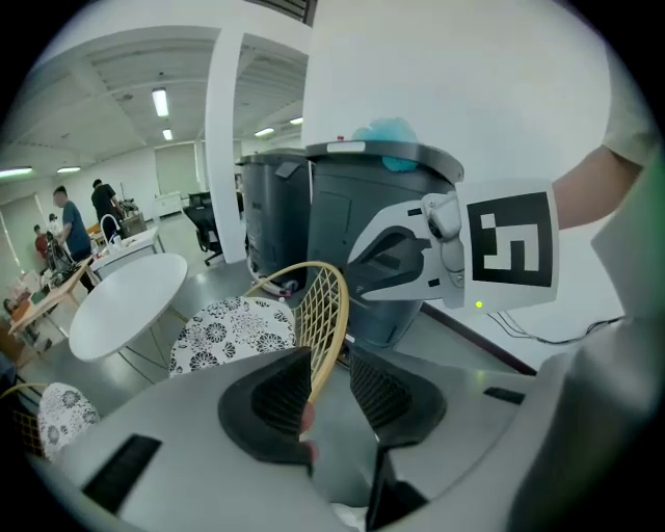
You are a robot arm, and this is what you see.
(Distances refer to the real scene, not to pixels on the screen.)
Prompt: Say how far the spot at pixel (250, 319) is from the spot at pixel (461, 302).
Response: approx. 21.4 in

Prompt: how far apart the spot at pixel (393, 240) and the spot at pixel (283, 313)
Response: approx. 16.7 in

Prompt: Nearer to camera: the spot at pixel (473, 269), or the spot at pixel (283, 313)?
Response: the spot at pixel (473, 269)

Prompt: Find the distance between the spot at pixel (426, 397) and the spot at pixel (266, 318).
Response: approx. 19.9 in

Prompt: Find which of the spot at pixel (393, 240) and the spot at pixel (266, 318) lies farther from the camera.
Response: the spot at pixel (266, 318)

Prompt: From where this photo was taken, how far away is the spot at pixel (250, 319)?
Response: approx. 18.7 in

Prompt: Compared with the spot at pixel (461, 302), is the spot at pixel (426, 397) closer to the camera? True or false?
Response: true

